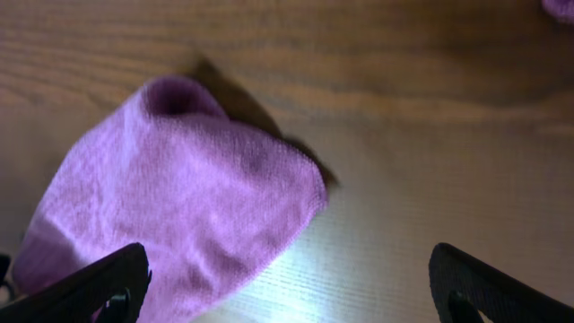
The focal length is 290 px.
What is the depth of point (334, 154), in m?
0.207
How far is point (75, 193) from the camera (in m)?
0.246
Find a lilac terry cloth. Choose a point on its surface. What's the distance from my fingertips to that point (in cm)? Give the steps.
Where the fingertips would meet: at (283, 267), depth ≈ 9.5 cm
Lilac terry cloth: at (176, 180), depth ≈ 20.8 cm
Ahead = object depth − fingertip depth = 20.8 − 9.5 = 11.3 cm
Right of the fingertips ≈ -7.7 cm
Down from the fingertips ≈ -2.0 cm
Straight-line distance = √(ahead² + right² + down²) = √(11.3² + (-7.7)² + (-2.0)²) = 13.8 cm
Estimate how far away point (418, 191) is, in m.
0.193
